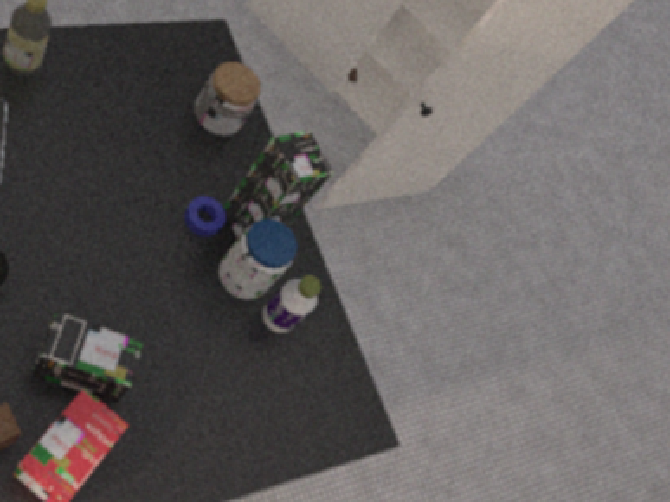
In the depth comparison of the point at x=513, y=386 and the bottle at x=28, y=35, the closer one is the bottle at x=28, y=35.
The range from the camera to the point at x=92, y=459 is 1.0 meters.
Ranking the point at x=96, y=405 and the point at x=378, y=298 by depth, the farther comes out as the point at x=378, y=298.
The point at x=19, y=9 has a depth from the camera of 1.2 meters.
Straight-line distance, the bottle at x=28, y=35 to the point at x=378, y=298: 1.3 meters.
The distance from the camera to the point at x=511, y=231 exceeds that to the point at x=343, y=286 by 0.4 meters.
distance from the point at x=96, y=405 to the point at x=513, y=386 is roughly 1.5 meters
